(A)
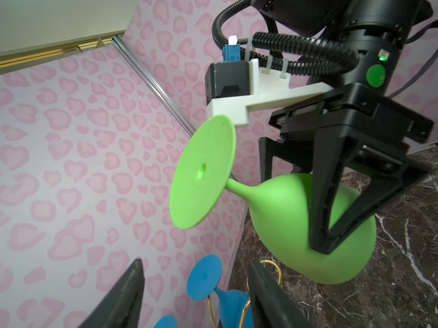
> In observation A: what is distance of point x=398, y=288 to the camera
42.1 centimeters
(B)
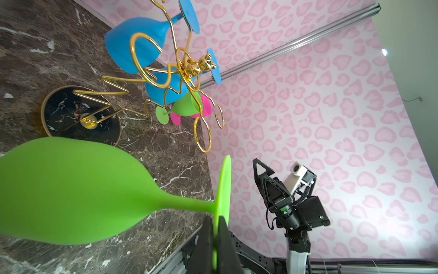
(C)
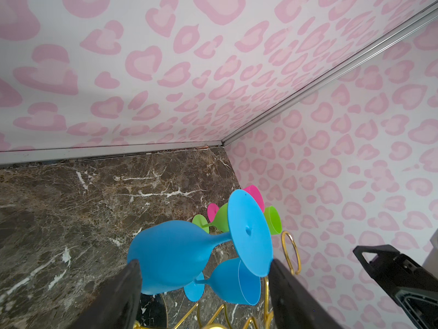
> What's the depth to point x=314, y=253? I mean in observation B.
74.6 centimeters
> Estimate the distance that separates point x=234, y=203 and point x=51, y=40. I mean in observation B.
95.1 centimeters
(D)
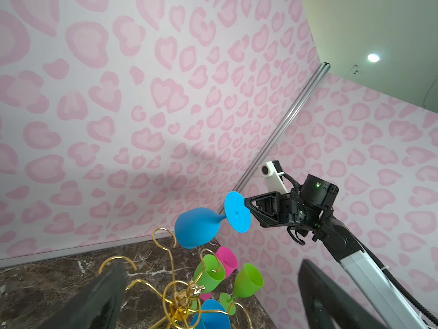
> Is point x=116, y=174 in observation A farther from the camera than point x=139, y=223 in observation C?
yes
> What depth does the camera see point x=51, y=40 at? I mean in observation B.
33.9 centimeters
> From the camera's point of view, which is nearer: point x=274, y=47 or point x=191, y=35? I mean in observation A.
point x=274, y=47
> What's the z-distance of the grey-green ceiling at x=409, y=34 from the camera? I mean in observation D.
162.5 centimeters
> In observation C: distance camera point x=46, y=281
26.0 centimeters
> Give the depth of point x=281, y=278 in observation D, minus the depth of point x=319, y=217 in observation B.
45.3 centimeters
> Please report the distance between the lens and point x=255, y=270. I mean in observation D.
69.3 centimeters
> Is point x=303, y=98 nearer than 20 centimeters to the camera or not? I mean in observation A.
yes
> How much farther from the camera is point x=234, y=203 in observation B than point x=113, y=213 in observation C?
54.5 centimeters
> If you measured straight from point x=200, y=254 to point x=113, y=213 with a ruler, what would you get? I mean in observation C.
26.6 centimeters
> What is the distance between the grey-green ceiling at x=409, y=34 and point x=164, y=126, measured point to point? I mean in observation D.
226.4 centimeters
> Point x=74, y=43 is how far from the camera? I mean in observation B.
38.2 centimeters
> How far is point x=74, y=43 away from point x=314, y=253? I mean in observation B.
118.2 centimeters
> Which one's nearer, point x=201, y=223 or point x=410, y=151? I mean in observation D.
point x=201, y=223
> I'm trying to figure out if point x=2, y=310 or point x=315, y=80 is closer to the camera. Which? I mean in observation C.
point x=2, y=310
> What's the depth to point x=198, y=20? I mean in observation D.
42.9 centimeters
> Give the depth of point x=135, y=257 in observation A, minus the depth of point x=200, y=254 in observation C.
31.7 centimeters
